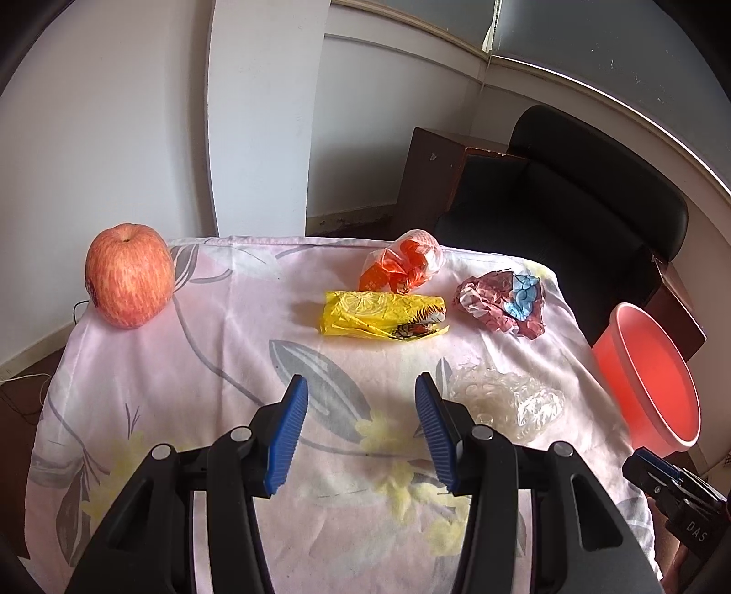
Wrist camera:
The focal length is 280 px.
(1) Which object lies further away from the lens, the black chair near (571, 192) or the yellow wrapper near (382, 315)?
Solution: Farther: the black chair
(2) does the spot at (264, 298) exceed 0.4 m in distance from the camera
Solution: no
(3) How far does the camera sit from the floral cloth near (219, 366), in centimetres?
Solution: Its depth is about 17.1 cm.
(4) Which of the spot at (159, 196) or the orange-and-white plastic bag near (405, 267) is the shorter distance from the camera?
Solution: Pretty sure it's the orange-and-white plastic bag near (405, 267).
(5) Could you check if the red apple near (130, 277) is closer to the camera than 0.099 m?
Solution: no
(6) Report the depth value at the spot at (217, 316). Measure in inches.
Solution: 7.8 in.
